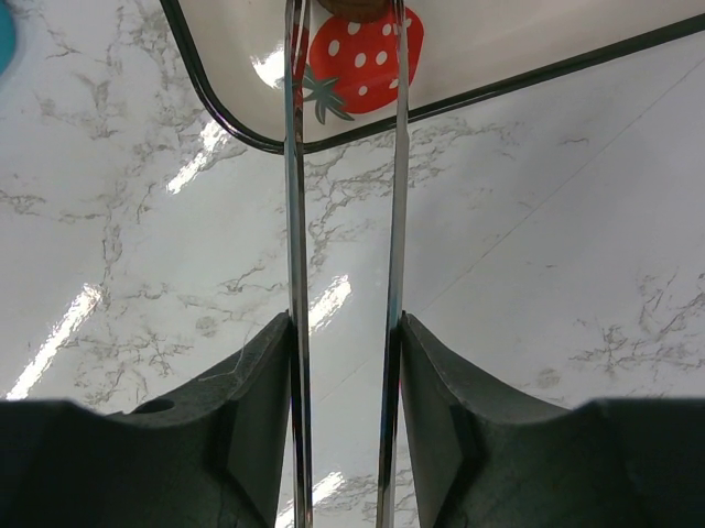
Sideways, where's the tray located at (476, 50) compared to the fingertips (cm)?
right: 5.7 centimeters
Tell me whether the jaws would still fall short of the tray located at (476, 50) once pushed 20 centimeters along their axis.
nope
